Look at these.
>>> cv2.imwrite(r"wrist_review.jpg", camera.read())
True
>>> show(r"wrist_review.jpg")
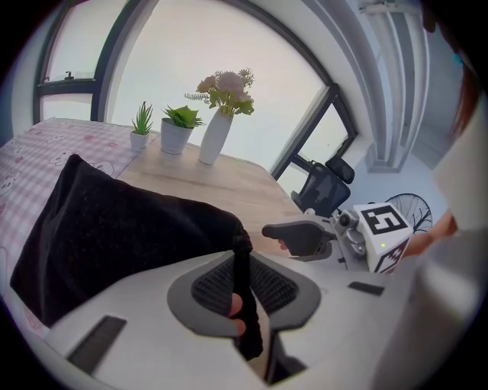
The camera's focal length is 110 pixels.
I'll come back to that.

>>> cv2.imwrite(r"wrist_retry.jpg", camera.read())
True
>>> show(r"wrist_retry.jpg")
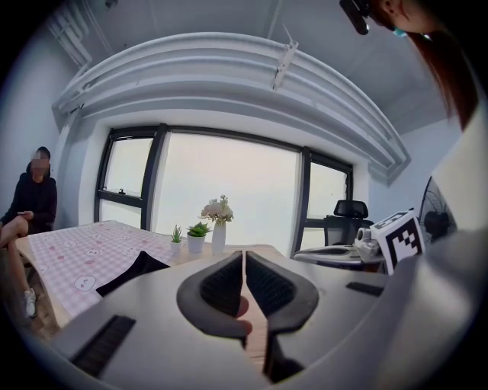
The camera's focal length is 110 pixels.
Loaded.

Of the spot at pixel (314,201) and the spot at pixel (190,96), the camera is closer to the spot at pixel (190,96).
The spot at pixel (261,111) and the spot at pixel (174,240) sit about 1208 millimeters from each other.
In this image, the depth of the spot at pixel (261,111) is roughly 910 millimeters.
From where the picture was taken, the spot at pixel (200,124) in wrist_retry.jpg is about 1087 millimeters away.
